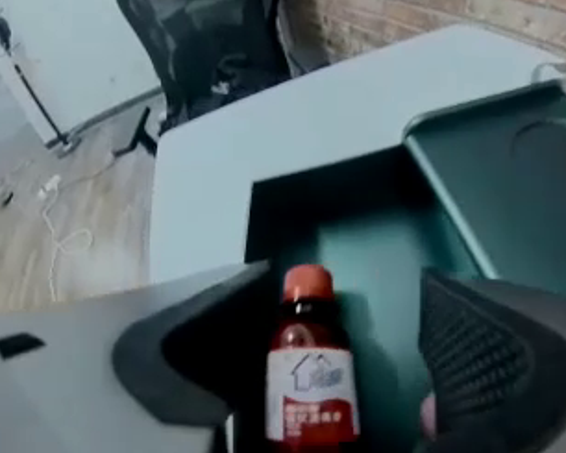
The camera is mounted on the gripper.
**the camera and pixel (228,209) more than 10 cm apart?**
yes

